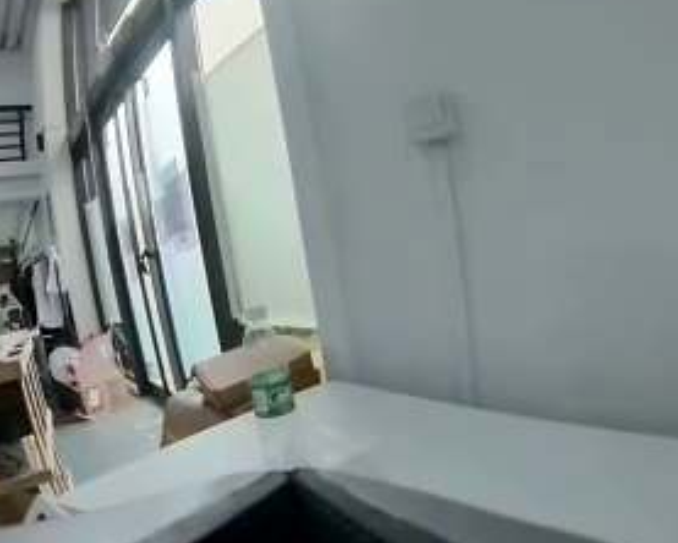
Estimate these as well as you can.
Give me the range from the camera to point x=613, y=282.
0.50 m.
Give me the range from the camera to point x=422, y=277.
0.71 m.
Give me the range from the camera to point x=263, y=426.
0.51 m.
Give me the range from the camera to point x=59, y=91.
3.01 m.
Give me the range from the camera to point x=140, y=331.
2.64 m.
